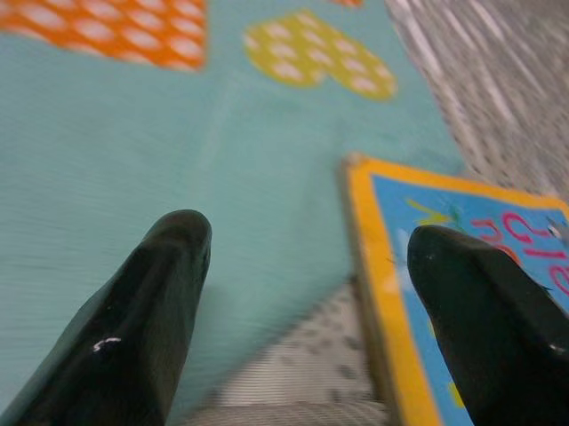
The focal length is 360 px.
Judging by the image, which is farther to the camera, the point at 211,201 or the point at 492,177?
the point at 492,177

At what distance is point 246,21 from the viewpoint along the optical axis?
277 millimetres

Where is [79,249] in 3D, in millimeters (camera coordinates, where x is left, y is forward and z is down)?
(77, 133, 13)

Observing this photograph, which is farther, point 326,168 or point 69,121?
point 326,168

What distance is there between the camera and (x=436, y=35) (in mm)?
394

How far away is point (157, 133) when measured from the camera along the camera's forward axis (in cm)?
17.7

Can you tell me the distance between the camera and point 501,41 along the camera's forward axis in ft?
1.487

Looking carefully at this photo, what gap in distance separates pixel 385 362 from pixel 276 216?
0.075 m

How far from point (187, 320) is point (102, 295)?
2.4cm

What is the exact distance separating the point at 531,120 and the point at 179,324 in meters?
0.382

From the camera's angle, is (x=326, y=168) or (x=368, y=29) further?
(x=368, y=29)

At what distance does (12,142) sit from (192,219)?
11.1 centimetres

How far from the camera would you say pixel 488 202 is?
0.226 metres

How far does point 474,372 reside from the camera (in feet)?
0.239

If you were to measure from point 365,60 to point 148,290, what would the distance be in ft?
0.941

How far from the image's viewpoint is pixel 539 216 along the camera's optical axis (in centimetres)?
23.6

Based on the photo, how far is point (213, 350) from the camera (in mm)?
121

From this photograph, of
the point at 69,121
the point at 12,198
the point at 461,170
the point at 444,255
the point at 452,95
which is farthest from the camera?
the point at 452,95

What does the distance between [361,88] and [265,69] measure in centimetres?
7.4

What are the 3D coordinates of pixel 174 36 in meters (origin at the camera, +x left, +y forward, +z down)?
(0.075, 0.236, -0.116)

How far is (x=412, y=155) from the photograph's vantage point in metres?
0.234

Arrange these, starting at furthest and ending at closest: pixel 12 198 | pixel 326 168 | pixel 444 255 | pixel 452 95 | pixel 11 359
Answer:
pixel 452 95 → pixel 326 168 → pixel 12 198 → pixel 11 359 → pixel 444 255

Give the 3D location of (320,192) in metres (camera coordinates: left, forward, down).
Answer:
(-0.016, 0.183, -0.011)
